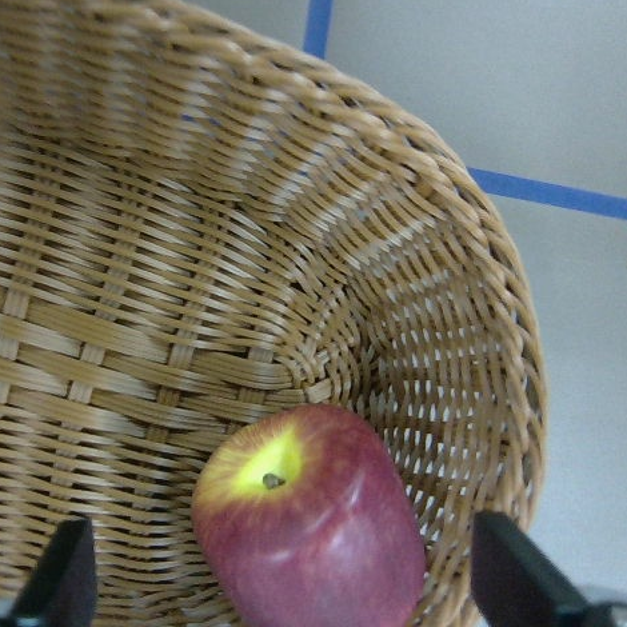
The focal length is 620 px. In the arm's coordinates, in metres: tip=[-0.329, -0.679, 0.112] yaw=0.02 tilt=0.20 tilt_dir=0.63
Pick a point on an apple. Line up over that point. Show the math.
Apple: pixel (306, 523)
Going straight down, the gripper lands at: (234, 463)
Gap right in the picture ≈ 0.020 m
Gap up in the picture ≈ -0.014 m
Picture right, in the arm's axes = (cos(yaw), sin(yaw)) = (cos(0.02), sin(0.02)) = (1.000, 0.020)
Picture up, in the arm's axes = (-sin(yaw), cos(yaw)) = (-0.020, 1.000)
Move = gap right * picture right + gap up * picture up = 0.020 * (1.000, 0.020) + (-0.014) * (-0.020, 1.000) = (0.020, -0.014) m
New position = tip + move = (-0.329, -0.679) + (0.020, -0.014) = (-0.309, -0.693) m
Length of the move = sqrt(0.020^2 + (-0.014)^2) = 0.024 m
Lined up already (within 0.02 m)? 0.024 >= 0.02, so no
